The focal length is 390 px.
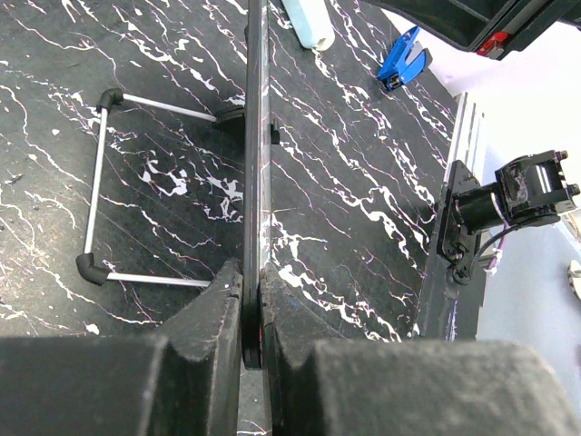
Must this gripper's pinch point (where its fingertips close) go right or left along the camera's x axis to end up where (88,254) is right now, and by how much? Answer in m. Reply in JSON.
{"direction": "left", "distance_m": 0.126}

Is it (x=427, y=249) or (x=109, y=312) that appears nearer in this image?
(x=109, y=312)

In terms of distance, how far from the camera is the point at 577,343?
0.783 metres

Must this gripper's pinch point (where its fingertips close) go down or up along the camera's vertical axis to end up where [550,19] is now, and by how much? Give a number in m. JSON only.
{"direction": "up", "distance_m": 0.128}

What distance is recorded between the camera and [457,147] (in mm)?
696

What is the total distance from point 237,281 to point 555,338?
0.802 m

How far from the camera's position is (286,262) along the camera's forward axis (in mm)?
379

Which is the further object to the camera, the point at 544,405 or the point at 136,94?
the point at 136,94

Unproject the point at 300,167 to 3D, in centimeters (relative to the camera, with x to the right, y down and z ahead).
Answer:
(1.1, -5.5, 43.2)

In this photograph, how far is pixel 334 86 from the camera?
1.703ft

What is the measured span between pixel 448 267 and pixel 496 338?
0.133 meters

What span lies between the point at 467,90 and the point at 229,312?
0.811 metres

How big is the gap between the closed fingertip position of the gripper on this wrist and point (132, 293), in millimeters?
168

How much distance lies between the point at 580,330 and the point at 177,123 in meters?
0.872

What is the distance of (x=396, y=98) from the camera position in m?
0.614

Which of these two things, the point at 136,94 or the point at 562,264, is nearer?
the point at 136,94

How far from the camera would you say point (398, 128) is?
590mm

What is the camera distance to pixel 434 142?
0.650 meters

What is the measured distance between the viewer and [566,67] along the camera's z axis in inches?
27.42

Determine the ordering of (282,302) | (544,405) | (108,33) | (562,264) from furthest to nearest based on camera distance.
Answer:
1. (562,264)
2. (108,33)
3. (282,302)
4. (544,405)

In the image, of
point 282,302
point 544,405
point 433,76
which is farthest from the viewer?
point 433,76

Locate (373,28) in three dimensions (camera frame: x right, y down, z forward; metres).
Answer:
(0.131, -0.301, 0.636)

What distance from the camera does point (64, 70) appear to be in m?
0.291

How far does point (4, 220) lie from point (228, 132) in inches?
8.15

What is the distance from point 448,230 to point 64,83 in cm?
50.8

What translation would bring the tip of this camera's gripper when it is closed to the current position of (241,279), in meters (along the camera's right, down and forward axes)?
(0.001, -0.001, -0.033)

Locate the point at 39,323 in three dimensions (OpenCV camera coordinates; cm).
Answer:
(-16.0, 6.8, 23.4)
